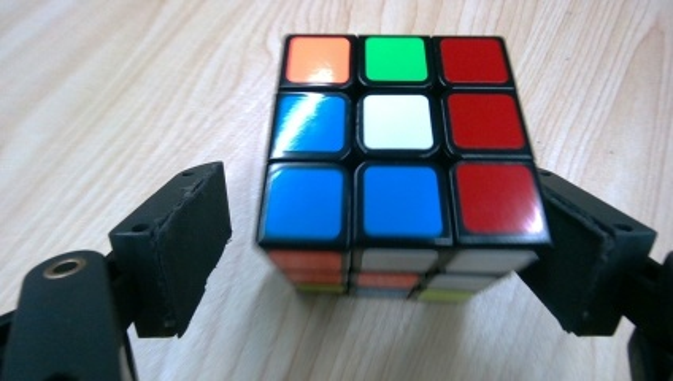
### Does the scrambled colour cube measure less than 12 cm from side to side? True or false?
True.

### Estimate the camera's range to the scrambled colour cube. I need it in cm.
7.3

